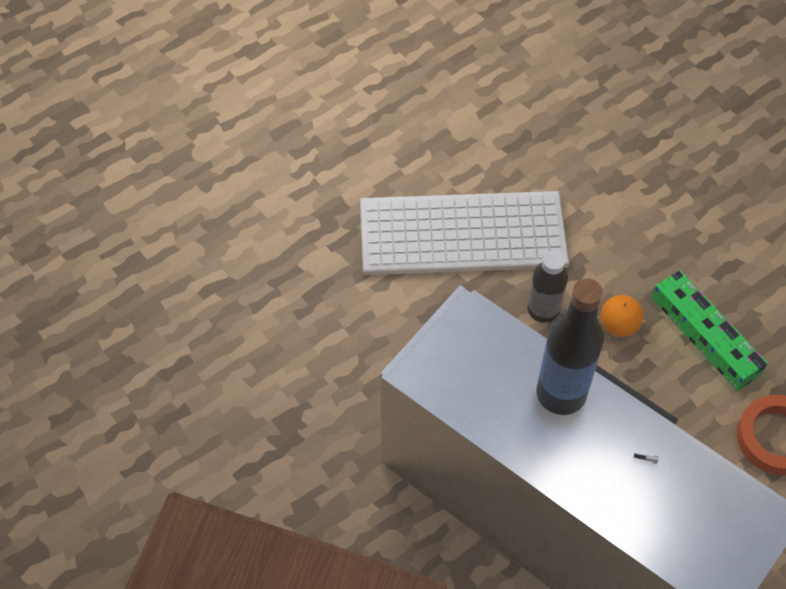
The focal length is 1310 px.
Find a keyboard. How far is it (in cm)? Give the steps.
Location: (460, 232)
Endpoints: (362, 236), (563, 229)
Span in pixels = sqrt((563 - 362)^2 + (236 - 229)^2) = 201 px
Actual span: about 29.8 cm
Depth = focal length * actual span / span in pixels = 1310 * 29.8 / 201 = 194.2 cm
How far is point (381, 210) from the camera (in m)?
1.951
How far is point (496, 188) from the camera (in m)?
1.989
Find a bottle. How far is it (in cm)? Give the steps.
Location: (548, 288)
Endpoints: (532, 283), (564, 290)
Span in pixels = sqrt((564 - 532)^2 + (290 - 283)^2) = 33 px
Actual span: about 4.6 cm
Depth = focal length * actual span / span in pixels = 1310 * 4.6 / 33 = 182.6 cm
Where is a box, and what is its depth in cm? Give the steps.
Location: (709, 330)
Endpoints: (664, 281), (754, 379)
Span in pixels = sqrt((754 - 664)^2 + (379 - 281)^2) = 133 px
Actual span: about 18.7 cm
Depth = focal length * actual span / span in pixels = 1310 * 18.7 / 133 = 184.2 cm
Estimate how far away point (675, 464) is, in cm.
148.4
